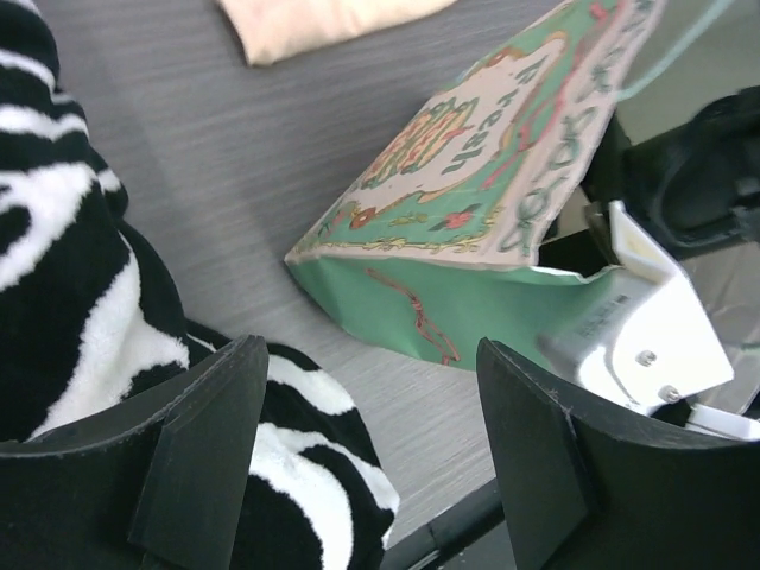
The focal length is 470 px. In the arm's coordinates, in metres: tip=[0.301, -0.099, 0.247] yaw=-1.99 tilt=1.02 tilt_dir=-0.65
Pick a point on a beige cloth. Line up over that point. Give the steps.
Beige cloth: pixel (278, 30)
Going straight down, the gripper lands at: (270, 339)
Error right in the image ≈ -0.005 m
Error up in the image ≈ 0.237 m
Image right, in the arm's axes = (cos(yaw), sin(yaw)) = (cos(-1.99), sin(-1.99)) = (-0.407, -0.913)
Image up, in the arm's axes = (-sin(yaw), cos(yaw)) = (0.913, -0.407)
Move = error right × image right + error up × image up = -0.005 × (-0.407, -0.913) + 0.237 × (0.913, -0.407) = (0.218, -0.092) m
Target = tip + move = (0.301, -0.099) + (0.218, -0.092) = (0.519, -0.191) m
Distance to move = √(0.218² + (-0.092)²) = 0.237 m
Lined up before the move (within 0.02 m)? 0.237 ≥ 0.02, so no
